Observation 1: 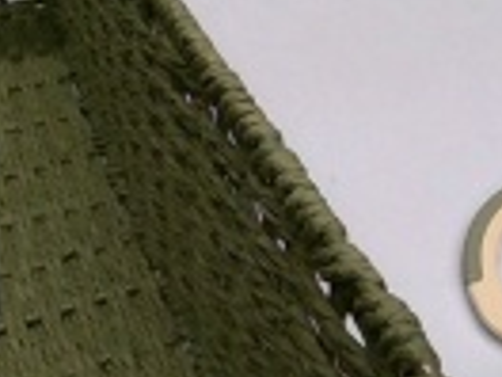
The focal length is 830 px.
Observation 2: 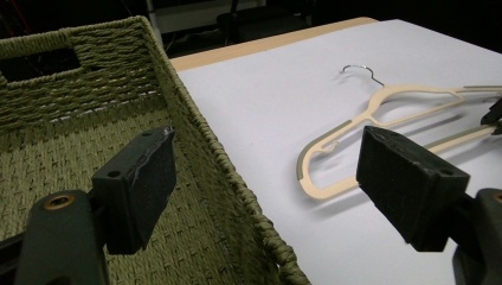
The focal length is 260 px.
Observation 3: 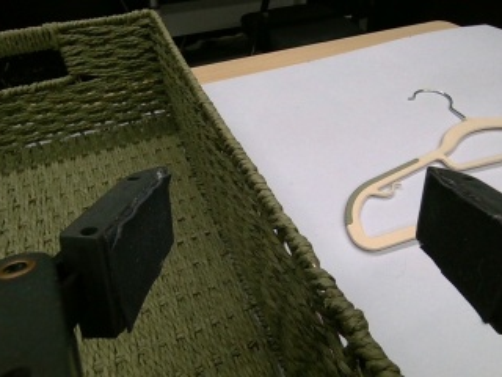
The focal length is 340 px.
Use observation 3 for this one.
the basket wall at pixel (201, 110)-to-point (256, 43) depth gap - 99 cm
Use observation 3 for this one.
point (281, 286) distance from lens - 15 cm
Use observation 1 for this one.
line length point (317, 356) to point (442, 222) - 17 cm
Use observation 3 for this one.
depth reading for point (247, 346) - 21 cm
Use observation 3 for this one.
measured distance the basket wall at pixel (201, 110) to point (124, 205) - 14 cm
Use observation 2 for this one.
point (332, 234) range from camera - 24 cm
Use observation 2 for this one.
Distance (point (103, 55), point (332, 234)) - 34 cm
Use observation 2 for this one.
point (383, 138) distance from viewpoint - 9 cm
